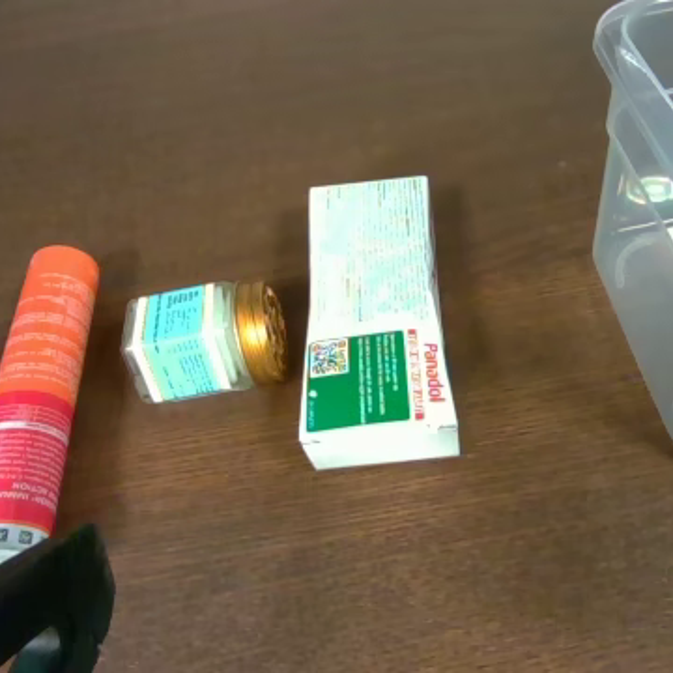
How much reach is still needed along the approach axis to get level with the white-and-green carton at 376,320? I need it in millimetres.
~125mm

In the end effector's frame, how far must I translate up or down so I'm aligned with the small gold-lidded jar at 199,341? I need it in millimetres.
Down: 22mm

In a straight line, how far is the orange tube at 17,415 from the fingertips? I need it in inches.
~7.0in

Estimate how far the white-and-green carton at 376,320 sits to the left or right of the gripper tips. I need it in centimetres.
Left: 1.2cm

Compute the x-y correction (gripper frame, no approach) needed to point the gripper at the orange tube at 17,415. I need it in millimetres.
Left: 136mm, then down: 44mm

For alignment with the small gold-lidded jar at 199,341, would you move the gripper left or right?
Left

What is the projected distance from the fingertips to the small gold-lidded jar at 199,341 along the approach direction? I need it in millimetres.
~119mm

